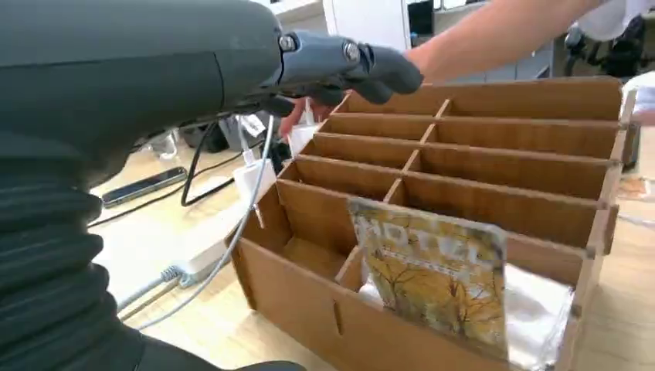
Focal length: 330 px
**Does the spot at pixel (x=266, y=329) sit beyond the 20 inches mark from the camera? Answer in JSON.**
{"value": false}

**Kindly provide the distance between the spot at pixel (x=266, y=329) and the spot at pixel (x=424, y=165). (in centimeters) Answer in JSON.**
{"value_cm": 16.1}

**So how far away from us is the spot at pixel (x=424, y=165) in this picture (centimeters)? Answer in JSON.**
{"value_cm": 21.7}

